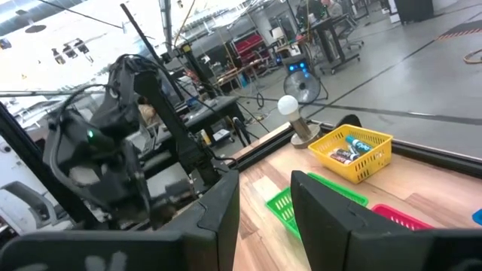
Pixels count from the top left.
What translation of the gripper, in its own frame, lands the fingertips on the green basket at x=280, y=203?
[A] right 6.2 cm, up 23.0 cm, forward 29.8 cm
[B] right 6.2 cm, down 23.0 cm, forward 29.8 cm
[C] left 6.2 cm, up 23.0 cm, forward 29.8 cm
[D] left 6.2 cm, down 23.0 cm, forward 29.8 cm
[B]
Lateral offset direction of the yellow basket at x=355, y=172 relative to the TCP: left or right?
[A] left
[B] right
[B]
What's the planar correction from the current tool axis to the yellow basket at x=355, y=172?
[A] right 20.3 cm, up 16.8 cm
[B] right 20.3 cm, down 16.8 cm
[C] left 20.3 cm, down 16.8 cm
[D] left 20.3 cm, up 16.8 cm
[B]
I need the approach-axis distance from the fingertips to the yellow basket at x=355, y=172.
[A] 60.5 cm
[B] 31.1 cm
[B]
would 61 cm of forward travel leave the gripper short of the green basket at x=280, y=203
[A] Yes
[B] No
[B]
